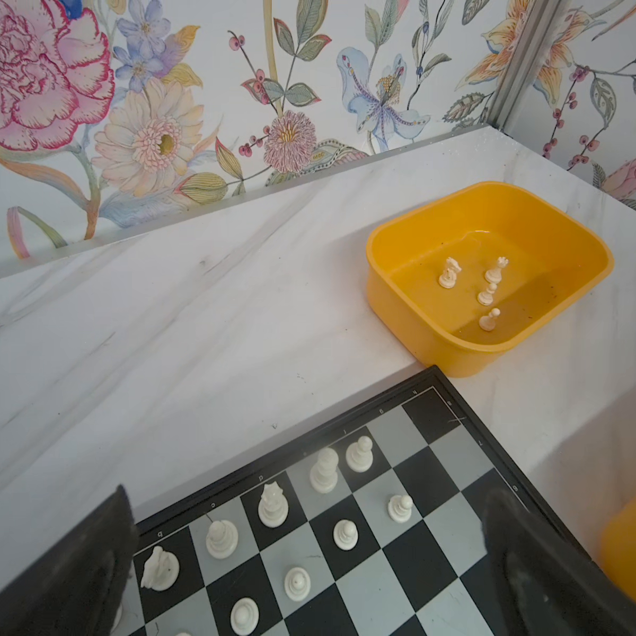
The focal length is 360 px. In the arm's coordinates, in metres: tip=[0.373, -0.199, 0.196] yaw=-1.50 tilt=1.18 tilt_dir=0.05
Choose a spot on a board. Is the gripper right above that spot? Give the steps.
Board: at (411, 584)
Going straight down, the gripper lands at: (291, 585)
Error right in the picture ≈ 0.076 m
Error up in the picture ≈ 0.002 m
Picture right, in the arm's axes = (cos(yaw), sin(yaw)) = (cos(-1.50), sin(-1.50)) = (0.071, -0.997)
Picture up, in the arm's axes = (-sin(yaw), cos(yaw)) = (0.997, 0.071)
Move = error right * picture right + error up * picture up = 0.076 * (0.071, -0.997) + 0.002 * (0.997, 0.071) = (0.007, -0.076) m
Goal = tip + move = (0.373, -0.199) + (0.007, -0.076) = (0.380, -0.275) m
Distance to move = sqrt(0.007^2 + (-0.076)^2) = 0.076 m
Lined up (within 0.02 m)? 0.076 >= 0.02, so no
